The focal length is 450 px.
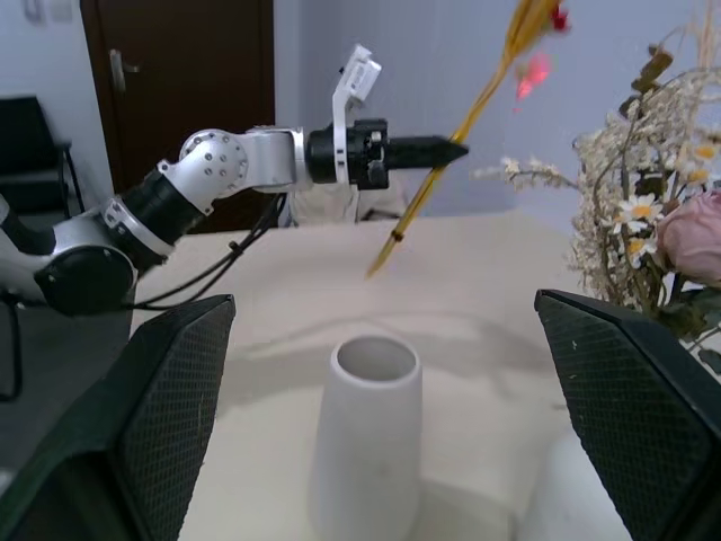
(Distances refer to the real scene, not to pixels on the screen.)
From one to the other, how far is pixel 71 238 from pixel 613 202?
36.4 centimetres

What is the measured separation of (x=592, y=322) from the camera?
0.264 ft

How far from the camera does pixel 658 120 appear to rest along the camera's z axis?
222mm

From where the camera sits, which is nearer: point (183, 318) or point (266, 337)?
point (183, 318)

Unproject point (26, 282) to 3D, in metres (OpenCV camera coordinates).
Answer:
(-0.240, 0.010, 0.323)

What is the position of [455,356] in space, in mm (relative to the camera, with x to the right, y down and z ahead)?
(111, 95, 487)

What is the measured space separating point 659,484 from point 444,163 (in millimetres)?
348

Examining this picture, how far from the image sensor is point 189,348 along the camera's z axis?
2.94 inches

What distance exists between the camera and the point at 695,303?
20.4 cm

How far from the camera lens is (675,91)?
21.7 centimetres

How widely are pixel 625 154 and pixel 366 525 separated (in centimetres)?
26.2

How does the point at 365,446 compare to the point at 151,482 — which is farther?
the point at 365,446

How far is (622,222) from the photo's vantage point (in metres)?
0.222

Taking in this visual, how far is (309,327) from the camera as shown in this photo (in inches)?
20.55

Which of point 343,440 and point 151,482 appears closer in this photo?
point 151,482

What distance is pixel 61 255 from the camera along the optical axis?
0.325m

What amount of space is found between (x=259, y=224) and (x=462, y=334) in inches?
10.43
